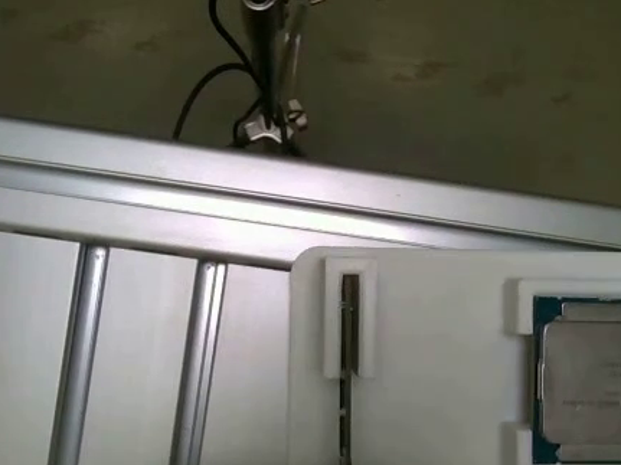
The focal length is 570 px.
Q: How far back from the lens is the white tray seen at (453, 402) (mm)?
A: Maybe 182 mm.
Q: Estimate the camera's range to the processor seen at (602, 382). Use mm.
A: 173 mm or so.
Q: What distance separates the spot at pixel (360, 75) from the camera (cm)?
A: Roughly 111.6 cm.
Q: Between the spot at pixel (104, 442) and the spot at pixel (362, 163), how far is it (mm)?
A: Roughly 937 mm.
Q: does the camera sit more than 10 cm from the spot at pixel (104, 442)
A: Yes.
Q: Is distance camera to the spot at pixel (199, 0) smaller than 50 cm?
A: No.
